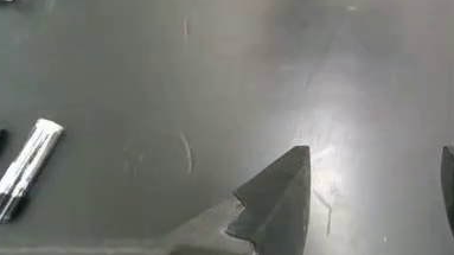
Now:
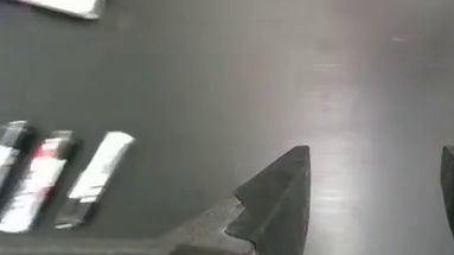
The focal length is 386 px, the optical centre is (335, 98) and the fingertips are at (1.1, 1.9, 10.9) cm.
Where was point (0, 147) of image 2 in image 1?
out of view
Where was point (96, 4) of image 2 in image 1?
out of view
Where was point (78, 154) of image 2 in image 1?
[3, 146]
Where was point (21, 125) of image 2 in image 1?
out of view
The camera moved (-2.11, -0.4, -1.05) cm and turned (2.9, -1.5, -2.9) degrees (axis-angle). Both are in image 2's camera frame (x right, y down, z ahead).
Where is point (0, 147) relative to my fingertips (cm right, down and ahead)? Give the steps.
Same point in image 1: out of view, so can't triangulate
Estimated depth: about 16.4 cm
Right of the camera: about -14.4 cm
Down from the camera: about 2.1 cm
Offset = (right, down, depth) - fingertips = (-14.4, 2.1, 16.4) - (1.1, 1.9, 10.9) = (-15.5, 0.2, 5.5) cm
If I closed now, would that point be between the fingertips? no
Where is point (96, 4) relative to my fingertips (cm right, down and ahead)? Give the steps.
Same point in image 1: out of view, so can't triangulate
Estimated depth: about 19.3 cm
Right of the camera: about -12.1 cm
Down from the camera: about -4.8 cm
Offset = (right, down, depth) - fingertips = (-12.1, -4.8, 19.3) - (1.1, 1.9, 10.9) = (-13.2, -6.7, 8.4) cm
If I closed now, would that point be between the fingertips? no
